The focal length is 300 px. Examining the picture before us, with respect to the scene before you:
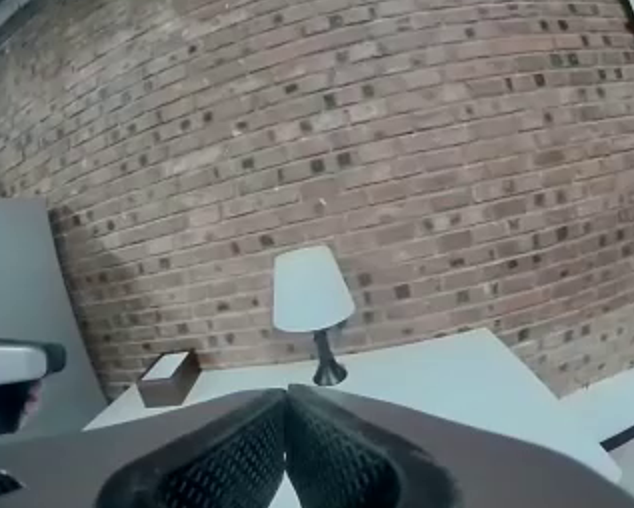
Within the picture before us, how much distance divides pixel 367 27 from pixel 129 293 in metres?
1.178

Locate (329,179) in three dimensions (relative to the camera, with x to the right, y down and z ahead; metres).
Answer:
(0.036, -0.213, 0.845)

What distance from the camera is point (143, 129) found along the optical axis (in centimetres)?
85.7

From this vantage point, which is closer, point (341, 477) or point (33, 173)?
point (341, 477)

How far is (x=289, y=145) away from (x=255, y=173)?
130 millimetres

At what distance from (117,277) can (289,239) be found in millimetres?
656

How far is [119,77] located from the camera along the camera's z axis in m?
0.828

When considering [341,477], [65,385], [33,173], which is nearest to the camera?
[341,477]

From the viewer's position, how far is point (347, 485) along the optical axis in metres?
0.071

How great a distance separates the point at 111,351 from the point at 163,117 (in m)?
0.915

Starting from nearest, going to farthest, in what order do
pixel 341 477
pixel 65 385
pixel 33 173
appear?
1. pixel 341 477
2. pixel 65 385
3. pixel 33 173

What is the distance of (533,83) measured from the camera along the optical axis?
0.741 m

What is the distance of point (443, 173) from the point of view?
81.6 cm

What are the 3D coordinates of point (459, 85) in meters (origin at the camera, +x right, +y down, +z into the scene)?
(0.417, -0.479, 0.765)

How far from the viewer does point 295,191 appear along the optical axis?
858 millimetres

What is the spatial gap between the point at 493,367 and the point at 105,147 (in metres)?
1.365

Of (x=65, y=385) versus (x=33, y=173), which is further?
(x=33, y=173)

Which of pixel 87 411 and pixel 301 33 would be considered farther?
pixel 87 411

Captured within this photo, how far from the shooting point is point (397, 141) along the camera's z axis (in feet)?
2.660

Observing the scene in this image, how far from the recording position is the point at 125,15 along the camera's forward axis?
0.782m

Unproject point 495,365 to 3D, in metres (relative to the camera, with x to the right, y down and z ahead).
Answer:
(0.450, 0.281, 0.696)

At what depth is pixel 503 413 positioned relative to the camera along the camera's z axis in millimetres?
539

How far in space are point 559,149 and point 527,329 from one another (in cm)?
56.8
